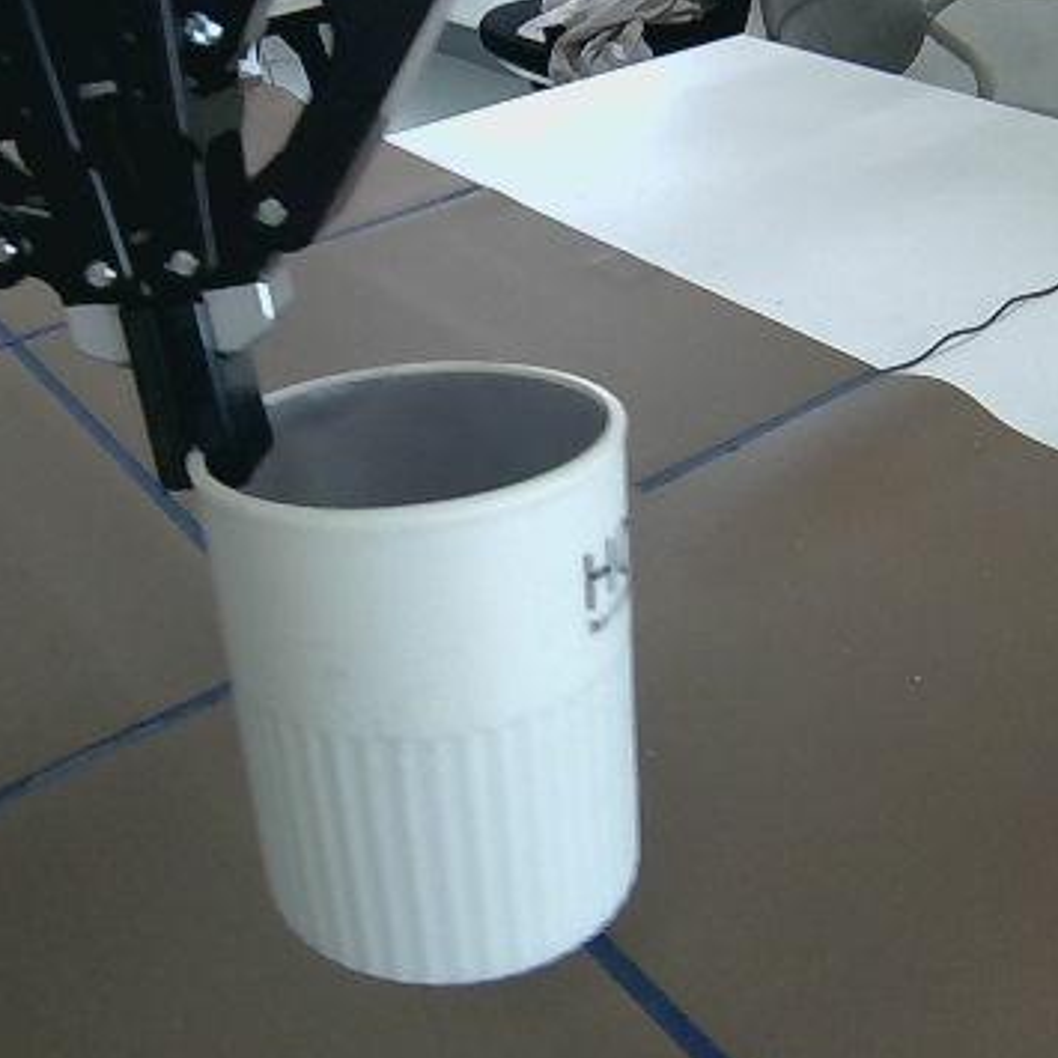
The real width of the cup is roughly 7.5 cm.
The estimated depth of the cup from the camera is 23.2 cm.
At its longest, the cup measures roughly 12.0 cm.
